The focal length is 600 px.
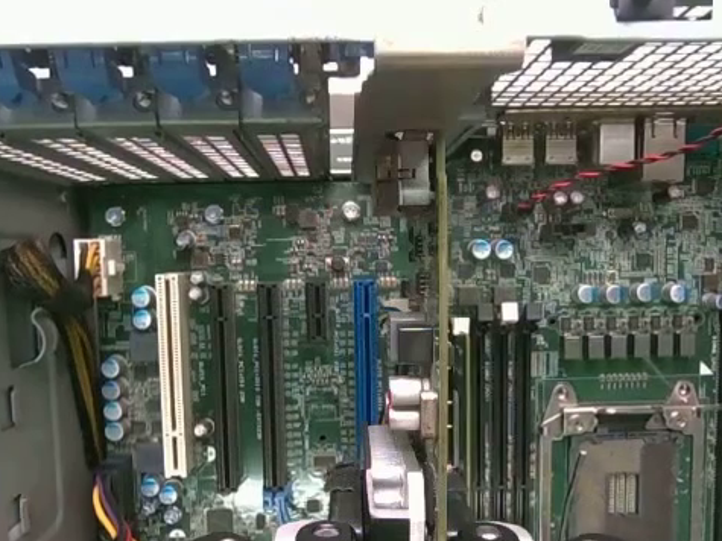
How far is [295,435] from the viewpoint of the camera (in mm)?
260

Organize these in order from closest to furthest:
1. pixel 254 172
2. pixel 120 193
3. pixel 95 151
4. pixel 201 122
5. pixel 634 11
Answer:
pixel 634 11
pixel 201 122
pixel 95 151
pixel 254 172
pixel 120 193

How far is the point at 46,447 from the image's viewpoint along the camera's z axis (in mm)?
223

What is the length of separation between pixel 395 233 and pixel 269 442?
0.106m

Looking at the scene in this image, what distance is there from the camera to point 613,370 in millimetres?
266

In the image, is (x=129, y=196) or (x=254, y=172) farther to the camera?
(x=129, y=196)

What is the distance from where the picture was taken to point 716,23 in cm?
11.4

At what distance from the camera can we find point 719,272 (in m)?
0.267

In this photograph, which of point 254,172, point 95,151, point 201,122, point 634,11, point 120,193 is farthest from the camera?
point 120,193

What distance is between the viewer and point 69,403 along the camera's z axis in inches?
9.53

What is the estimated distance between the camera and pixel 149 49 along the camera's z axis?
0.134 meters

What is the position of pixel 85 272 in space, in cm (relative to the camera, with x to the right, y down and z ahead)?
(-10.0, 0.1, 21.6)

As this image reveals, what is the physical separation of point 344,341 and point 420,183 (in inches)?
5.63

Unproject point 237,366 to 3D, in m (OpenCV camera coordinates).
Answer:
(-0.054, 0.042, 0.258)

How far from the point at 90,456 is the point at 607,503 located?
23.0 centimetres

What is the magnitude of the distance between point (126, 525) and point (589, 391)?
0.662 ft

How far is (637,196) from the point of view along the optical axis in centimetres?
26.6

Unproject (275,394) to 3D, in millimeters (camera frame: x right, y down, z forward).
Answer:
(-36, 53, 253)

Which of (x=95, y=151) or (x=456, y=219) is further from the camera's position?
(x=456, y=219)

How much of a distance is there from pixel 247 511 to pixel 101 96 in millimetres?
188

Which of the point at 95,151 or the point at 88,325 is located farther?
the point at 88,325

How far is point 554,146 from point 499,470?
0.464 ft

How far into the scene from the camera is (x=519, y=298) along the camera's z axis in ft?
0.865
